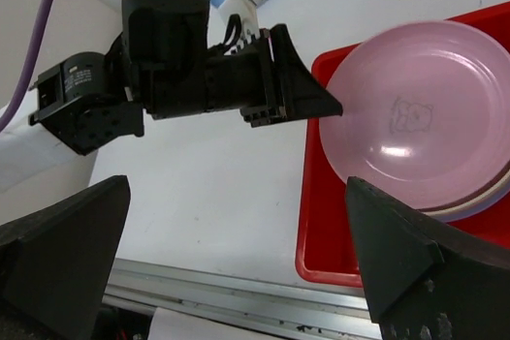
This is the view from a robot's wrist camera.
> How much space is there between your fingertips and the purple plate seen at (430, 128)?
32.7cm
